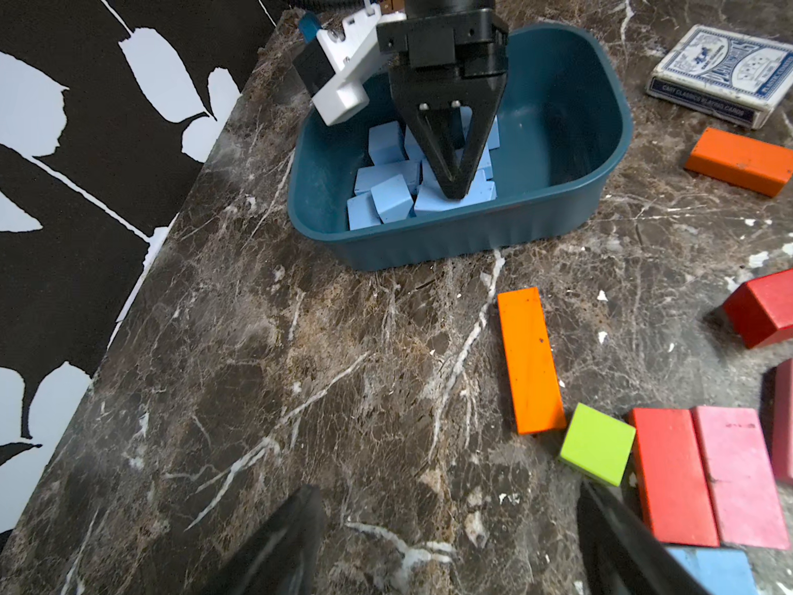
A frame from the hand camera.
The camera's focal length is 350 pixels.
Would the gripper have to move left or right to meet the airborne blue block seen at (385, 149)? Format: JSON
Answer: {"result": "left"}
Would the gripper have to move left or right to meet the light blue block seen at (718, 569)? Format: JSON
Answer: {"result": "right"}
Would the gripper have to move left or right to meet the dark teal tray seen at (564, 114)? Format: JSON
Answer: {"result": "right"}
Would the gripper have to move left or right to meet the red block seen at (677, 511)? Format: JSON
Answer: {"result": "right"}
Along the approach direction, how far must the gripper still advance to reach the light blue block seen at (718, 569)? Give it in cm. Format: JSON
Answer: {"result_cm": 2.9}
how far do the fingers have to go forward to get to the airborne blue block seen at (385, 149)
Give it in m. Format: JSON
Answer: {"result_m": 0.279}
